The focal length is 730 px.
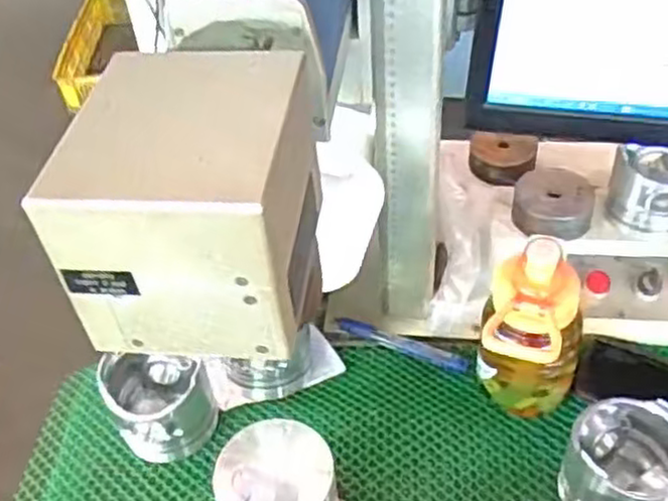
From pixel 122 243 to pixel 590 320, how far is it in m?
0.58

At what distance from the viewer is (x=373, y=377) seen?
72.9cm

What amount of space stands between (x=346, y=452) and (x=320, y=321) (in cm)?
17.7

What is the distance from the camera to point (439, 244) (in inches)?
32.08

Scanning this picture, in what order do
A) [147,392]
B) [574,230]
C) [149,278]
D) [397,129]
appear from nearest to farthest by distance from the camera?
1. [149,278]
2. [397,129]
3. [147,392]
4. [574,230]

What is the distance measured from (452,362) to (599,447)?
16.7 centimetres

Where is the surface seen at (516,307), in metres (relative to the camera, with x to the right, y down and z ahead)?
(0.147, 0.046, 0.592)

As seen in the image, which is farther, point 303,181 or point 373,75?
point 373,75

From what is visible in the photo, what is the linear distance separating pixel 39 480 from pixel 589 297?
1.839 feet

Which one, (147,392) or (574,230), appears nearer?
(147,392)

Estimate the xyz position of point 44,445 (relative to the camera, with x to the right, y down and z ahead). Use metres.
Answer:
(-0.276, 0.185, 0.698)

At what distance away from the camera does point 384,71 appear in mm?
587

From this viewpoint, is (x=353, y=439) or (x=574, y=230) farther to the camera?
(x=574, y=230)

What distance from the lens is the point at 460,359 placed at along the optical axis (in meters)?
0.73

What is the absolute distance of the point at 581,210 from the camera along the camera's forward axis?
0.77 metres

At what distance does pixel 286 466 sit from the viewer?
21.43 inches

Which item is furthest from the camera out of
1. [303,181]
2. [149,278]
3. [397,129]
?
[397,129]

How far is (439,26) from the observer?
0.58 meters

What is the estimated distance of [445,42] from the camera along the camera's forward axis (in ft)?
1.99

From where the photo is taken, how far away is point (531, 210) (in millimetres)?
785

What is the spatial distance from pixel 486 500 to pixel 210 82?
0.46 meters

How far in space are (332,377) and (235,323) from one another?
1.416ft

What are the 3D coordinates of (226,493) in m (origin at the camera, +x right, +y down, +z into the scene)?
(-0.080, 0.180, 0.542)
